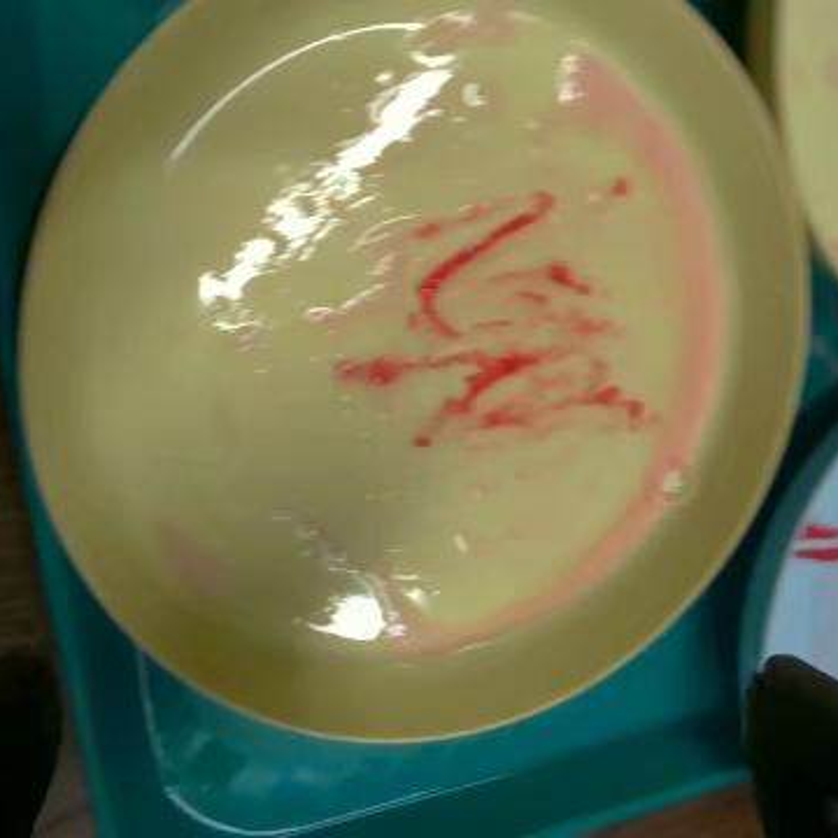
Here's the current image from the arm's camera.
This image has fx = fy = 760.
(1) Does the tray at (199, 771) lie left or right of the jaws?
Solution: Left
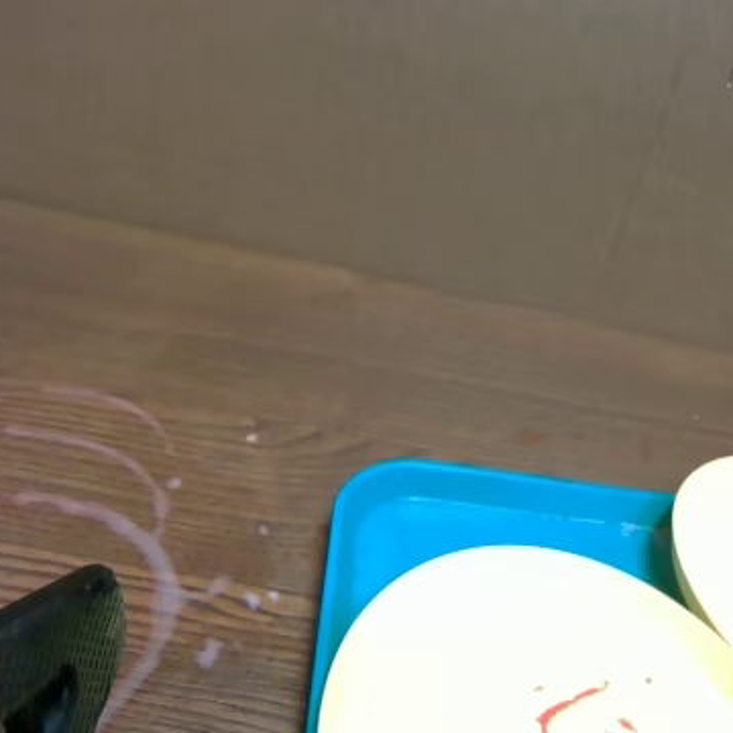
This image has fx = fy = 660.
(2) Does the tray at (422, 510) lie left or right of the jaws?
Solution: Left
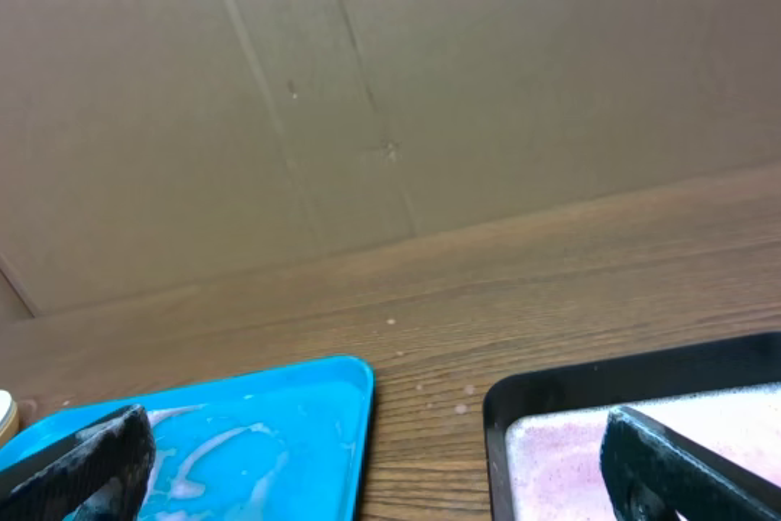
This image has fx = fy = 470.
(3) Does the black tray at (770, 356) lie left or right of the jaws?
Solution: Right
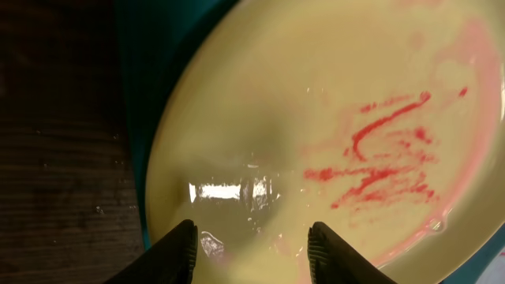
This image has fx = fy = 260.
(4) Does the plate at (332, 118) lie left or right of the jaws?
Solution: Right
